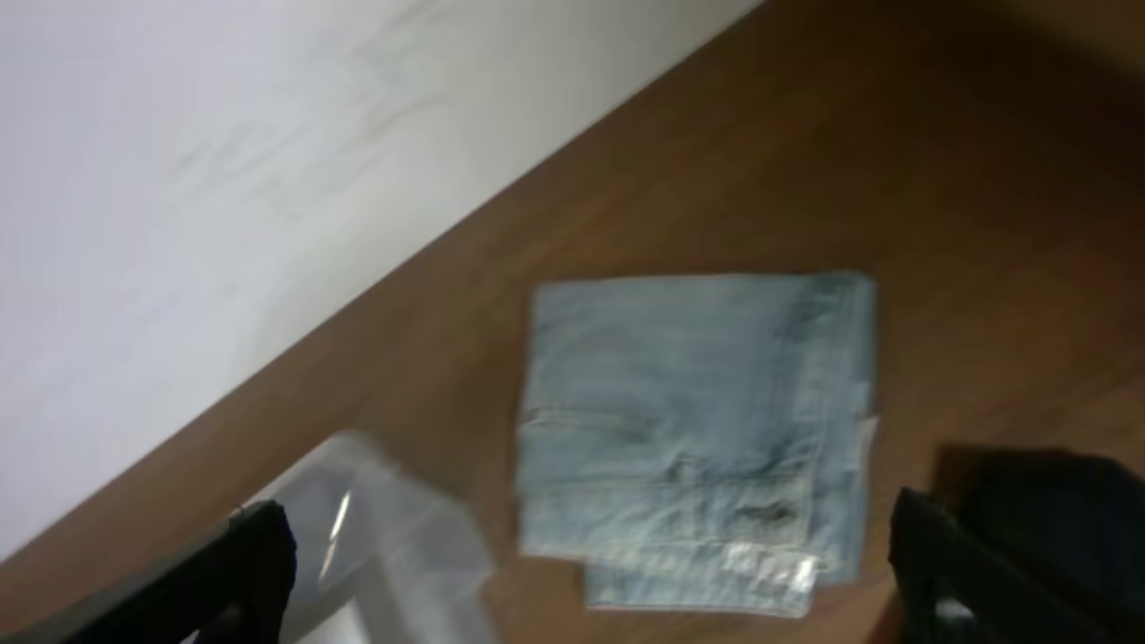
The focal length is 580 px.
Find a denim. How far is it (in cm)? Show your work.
Position in the image: (693, 428)
Edges: (517, 434), (868, 445)
Span in the image = sqrt((868 - 517)**2 + (445 - 434)**2) = 351 px
True span ~ 23.1 cm
Distance = focal length * true span / span in the image = 580 * 23.1 / 351 = 38.2 cm
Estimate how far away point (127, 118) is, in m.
0.386
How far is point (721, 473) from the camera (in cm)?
36.3
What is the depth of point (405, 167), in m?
0.515
